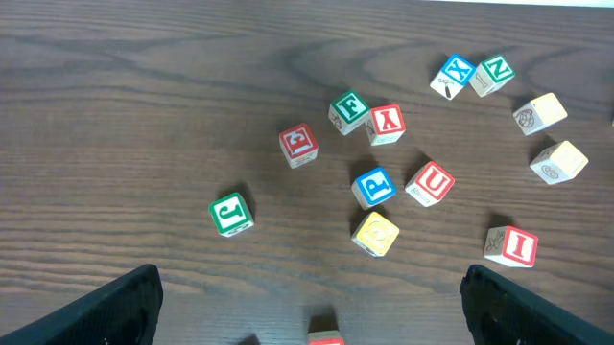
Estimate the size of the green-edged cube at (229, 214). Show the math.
Actual size ~ 3.5 cm
Edge pixels: (222, 199), (239, 232)
Apparent size = sqrt((239 - 222)**2 + (232 - 199)**2) = 37 px
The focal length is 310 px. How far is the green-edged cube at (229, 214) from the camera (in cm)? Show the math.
Distance from the camera = focal length * actual size / apparent size = 310 * 3.5 / 37 = 29.3 cm
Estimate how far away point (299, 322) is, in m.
0.289
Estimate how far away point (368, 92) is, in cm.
35.6
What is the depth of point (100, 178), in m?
0.318
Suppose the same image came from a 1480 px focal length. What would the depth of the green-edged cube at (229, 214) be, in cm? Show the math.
Distance from the camera = focal length * actual size / apparent size = 1480 * 3.5 / 37 = 140.0 cm
